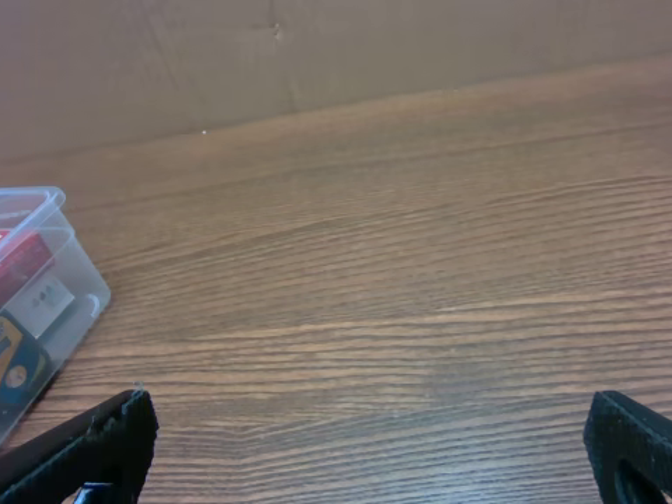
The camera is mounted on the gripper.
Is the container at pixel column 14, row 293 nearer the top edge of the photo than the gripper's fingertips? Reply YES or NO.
YES
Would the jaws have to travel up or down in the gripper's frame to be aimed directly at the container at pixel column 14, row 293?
down
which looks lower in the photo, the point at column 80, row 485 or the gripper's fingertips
the point at column 80, row 485
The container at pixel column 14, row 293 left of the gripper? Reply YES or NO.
YES
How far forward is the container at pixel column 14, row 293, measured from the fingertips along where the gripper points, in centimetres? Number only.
18.0
